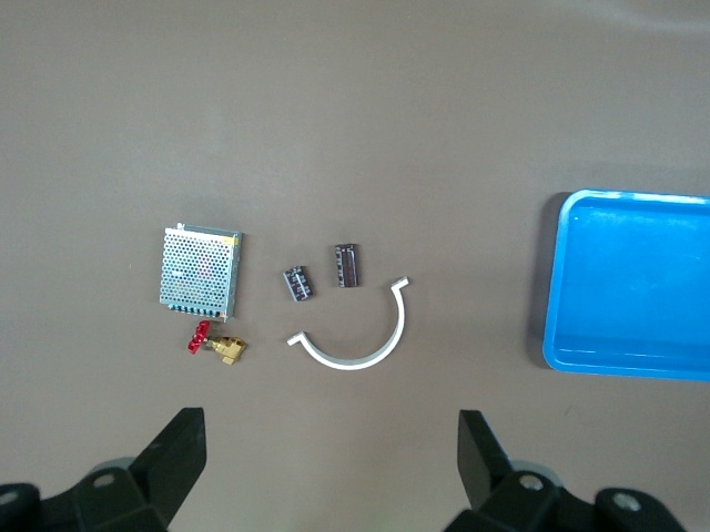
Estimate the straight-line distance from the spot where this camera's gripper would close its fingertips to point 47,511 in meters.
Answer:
0.090

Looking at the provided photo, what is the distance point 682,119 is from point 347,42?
487 mm

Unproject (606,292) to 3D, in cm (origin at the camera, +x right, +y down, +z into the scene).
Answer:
(36.9, 3.2, 63.7)

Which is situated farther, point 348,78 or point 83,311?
point 83,311

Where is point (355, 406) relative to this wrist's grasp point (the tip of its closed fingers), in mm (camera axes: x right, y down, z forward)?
(6, 148, 503)

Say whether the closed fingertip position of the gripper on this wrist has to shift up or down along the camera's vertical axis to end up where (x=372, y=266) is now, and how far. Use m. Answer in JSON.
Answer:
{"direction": "up", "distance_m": 0.068}

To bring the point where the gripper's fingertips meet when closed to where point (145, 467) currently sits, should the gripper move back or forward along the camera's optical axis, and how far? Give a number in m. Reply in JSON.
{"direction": "back", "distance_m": 0.049}

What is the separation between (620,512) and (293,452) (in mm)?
653

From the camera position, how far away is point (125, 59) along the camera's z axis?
0.609 meters

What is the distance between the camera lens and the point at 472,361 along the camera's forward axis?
0.655 m

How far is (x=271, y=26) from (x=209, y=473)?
27.06 inches

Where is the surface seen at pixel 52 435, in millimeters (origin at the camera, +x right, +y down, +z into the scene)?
(-490, 264, 683)

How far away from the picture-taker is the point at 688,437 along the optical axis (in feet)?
2.178

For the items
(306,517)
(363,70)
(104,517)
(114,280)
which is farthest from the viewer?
(306,517)

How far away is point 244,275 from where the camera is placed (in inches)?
25.38

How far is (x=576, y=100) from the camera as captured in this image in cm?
60.4

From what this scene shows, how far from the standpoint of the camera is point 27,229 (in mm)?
642

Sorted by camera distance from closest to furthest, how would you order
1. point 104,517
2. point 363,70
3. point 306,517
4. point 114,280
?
point 104,517 → point 363,70 → point 114,280 → point 306,517

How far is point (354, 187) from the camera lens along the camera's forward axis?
0.625 m

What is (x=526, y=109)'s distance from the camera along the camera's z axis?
60.7 centimetres

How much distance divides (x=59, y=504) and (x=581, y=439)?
735mm

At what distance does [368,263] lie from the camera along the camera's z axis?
0.639 m

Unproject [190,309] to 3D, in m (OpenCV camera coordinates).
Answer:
(-0.242, 0.056, 0.618)

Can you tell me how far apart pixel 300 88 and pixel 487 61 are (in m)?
0.267

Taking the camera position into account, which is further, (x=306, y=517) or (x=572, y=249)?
(x=306, y=517)

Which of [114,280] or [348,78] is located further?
[114,280]

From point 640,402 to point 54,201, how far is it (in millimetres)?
941
